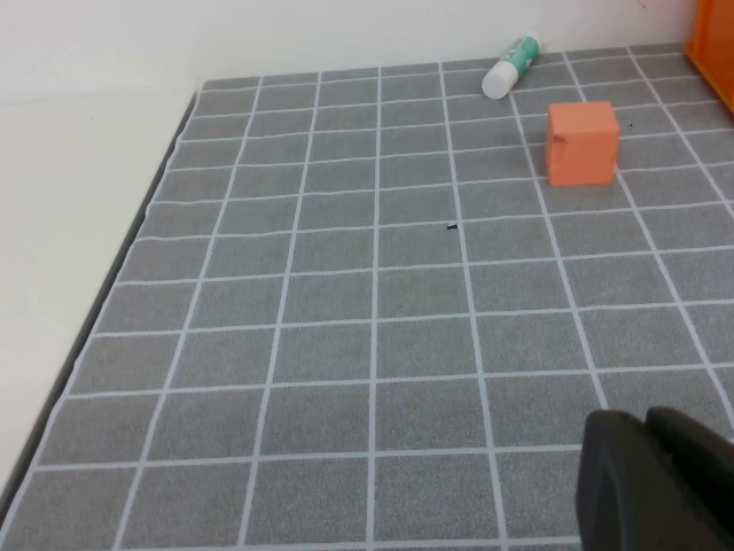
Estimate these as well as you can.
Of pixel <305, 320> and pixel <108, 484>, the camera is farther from pixel <305, 320>.
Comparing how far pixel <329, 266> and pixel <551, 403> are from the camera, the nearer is pixel <551, 403>.
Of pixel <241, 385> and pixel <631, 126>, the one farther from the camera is pixel <631, 126>.
